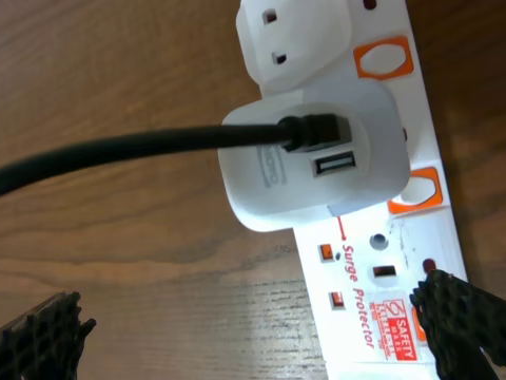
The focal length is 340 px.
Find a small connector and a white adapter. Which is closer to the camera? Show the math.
Small connector: pixel (322, 131), depth ≈ 8.7 cm
White adapter: pixel (292, 189), depth ≈ 12.0 cm
Compare the depths: 8.7 < 12.0
Closer: small connector
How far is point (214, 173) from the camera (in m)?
0.199
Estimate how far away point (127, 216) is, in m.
0.230
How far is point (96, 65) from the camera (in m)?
0.225
